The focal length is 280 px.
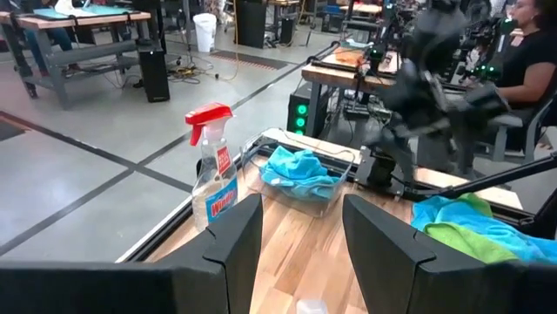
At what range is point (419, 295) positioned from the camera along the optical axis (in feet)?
0.195

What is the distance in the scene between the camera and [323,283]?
0.511 metres

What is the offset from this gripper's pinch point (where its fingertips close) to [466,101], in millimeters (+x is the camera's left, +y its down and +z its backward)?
(-225, -92, -244)

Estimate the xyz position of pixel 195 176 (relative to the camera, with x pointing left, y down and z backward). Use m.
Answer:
(0.657, 0.134, -2.181)

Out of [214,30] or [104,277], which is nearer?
[104,277]

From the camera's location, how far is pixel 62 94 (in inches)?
118.72

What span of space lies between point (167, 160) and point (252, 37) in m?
4.341

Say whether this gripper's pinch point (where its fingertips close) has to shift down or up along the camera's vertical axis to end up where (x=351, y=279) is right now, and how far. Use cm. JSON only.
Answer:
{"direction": "down", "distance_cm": 20.4}

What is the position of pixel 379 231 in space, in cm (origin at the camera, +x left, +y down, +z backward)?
(-2.7, 1.9, -7.6)

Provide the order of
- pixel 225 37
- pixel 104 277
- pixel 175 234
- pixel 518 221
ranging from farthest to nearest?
pixel 225 37 → pixel 518 221 → pixel 175 234 → pixel 104 277

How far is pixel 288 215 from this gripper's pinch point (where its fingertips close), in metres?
0.559

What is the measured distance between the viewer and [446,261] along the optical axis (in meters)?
0.060

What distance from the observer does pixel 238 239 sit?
6.8 centimetres

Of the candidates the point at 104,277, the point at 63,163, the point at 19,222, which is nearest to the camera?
the point at 104,277

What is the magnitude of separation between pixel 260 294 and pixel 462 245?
386 mm

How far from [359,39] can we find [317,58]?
0.771 m

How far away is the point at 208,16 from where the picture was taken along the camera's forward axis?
529.8cm

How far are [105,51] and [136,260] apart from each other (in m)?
3.590

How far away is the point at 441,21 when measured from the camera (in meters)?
0.374

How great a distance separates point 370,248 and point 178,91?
405.2 cm

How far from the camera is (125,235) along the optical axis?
5.380 ft

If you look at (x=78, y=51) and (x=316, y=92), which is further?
(x=78, y=51)

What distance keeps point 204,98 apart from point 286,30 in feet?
10.844

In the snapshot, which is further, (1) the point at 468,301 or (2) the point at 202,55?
(2) the point at 202,55

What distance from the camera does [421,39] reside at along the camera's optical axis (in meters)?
0.384

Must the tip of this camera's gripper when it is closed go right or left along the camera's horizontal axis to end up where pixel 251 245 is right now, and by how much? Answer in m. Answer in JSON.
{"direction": "left", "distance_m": 0.018}

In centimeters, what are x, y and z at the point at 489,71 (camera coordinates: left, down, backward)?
(-115.8, -48.2, -154.2)
